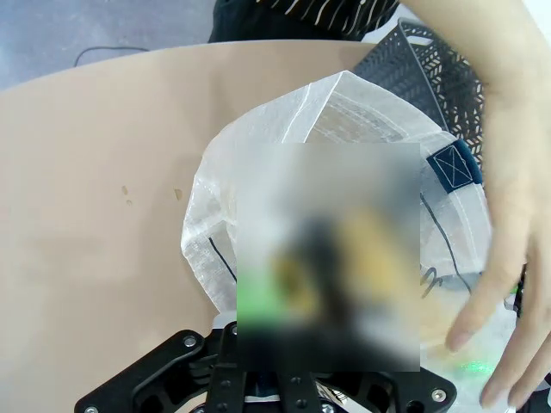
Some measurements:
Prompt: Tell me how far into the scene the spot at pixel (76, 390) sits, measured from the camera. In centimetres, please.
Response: 25.3 cm

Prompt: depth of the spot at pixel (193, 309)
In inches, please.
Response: 12.8 in

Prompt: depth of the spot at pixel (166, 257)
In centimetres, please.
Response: 32.1 cm

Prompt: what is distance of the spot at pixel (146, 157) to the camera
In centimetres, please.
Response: 32.5 cm

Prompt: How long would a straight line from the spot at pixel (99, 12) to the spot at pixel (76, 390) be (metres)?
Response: 1.693 m

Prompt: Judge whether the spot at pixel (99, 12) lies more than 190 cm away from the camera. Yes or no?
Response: no

